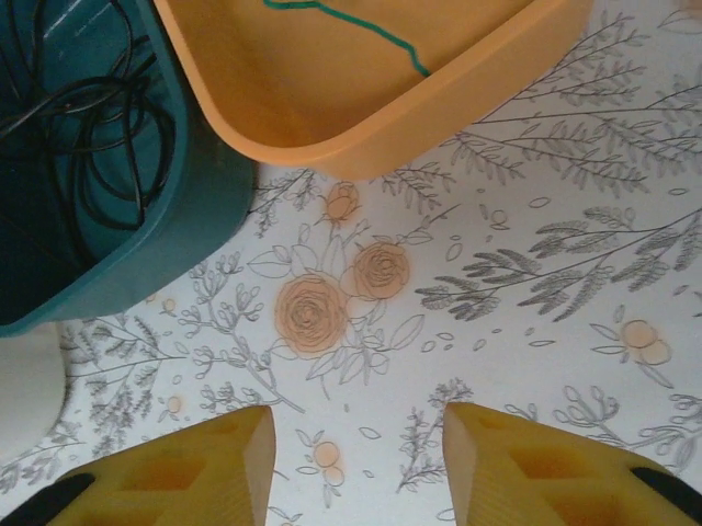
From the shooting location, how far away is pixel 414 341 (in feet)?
0.614

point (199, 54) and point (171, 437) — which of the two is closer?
point (171, 437)

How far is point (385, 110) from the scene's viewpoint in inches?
5.27

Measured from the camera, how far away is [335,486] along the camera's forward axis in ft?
0.634

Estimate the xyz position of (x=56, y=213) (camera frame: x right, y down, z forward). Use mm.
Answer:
(-198, -33, 282)

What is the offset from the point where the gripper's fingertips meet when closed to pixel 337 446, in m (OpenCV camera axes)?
(-0.009, 0.048, 0.102)

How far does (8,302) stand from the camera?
8.62 inches

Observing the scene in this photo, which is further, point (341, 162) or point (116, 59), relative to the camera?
point (116, 59)

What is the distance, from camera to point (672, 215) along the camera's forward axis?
156mm

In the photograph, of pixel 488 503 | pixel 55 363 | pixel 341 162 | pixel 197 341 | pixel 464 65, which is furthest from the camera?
pixel 55 363

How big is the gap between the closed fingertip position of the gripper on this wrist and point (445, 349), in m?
0.096

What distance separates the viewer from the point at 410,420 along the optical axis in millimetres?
184

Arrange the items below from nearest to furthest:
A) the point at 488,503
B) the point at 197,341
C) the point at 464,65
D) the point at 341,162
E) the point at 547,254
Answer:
1. the point at 488,503
2. the point at 464,65
3. the point at 341,162
4. the point at 547,254
5. the point at 197,341

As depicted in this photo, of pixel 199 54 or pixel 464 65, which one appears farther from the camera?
pixel 199 54

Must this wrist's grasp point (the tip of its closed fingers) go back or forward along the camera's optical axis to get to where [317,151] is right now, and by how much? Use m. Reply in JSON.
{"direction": "forward", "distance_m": 0.046}

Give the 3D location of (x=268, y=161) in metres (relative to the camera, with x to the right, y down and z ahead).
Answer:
(-0.030, -0.035, 0.149)

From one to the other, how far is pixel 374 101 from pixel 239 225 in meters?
0.093

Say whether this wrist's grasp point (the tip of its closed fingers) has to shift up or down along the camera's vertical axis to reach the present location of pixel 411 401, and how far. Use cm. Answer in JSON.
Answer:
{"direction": "down", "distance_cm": 2.4}

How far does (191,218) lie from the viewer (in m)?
0.186

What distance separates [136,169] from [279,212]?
0.092m

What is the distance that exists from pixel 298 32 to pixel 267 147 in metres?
0.111

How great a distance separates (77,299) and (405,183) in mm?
158

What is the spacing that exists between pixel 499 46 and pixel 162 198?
5.13 inches

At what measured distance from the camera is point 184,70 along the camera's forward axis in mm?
165

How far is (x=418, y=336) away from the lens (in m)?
0.186

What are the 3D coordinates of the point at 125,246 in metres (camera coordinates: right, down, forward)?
(-0.094, -0.007, 0.175)

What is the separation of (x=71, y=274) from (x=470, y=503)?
26.9 centimetres
